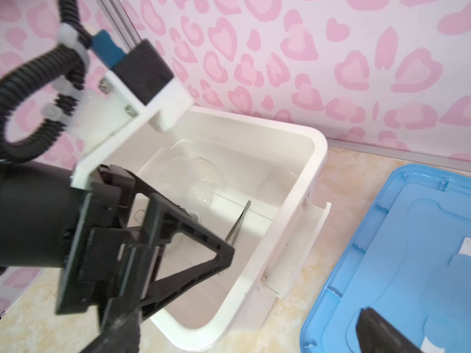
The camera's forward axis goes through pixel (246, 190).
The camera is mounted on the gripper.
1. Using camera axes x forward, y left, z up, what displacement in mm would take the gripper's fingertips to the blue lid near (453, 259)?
(191, -265, -27)
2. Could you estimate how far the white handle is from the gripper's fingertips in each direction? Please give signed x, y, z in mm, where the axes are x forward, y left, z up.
(103, -29, -18)
